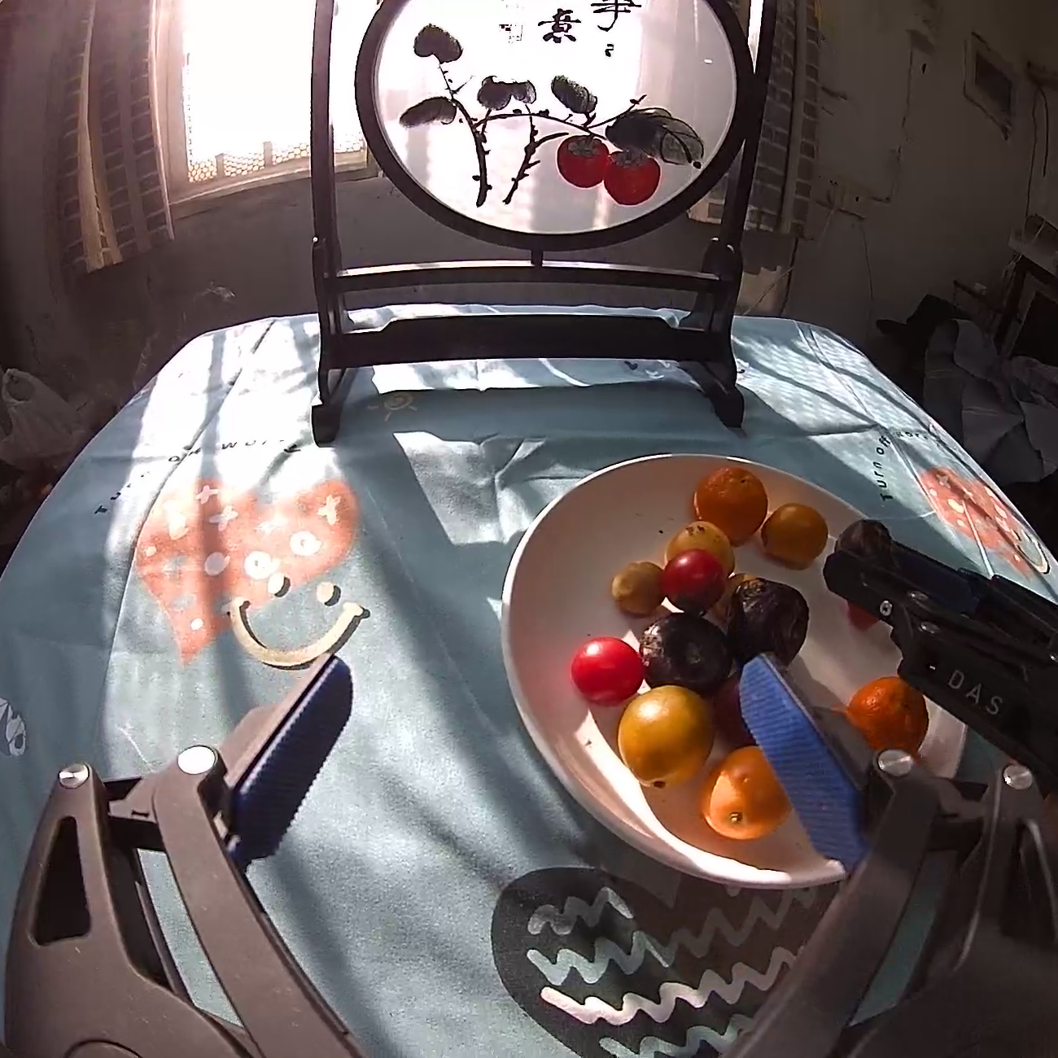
**Which way in the image, up or down, should the robot move the white oval plate at (623, 516) to put it at the brown round fruit at (664, 732)?**
down

**which direction in depth does the brown round fruit at (664, 732) travel to get to the white oval plate at (623, 516): farther from the camera or closer to it?**
farther

**For grasp planning: is the width of the red cherry tomato at (605, 666) more than 2 cm? True or false?**
true

**Hey, how would you shift the red cherry tomato at (605, 666) so it ends up where the white oval plate at (623, 516) is? Use the camera's left/right, up/down and forward/back. In cm, please.**
2.1 cm right, then 6.4 cm up, then 9.0 cm forward

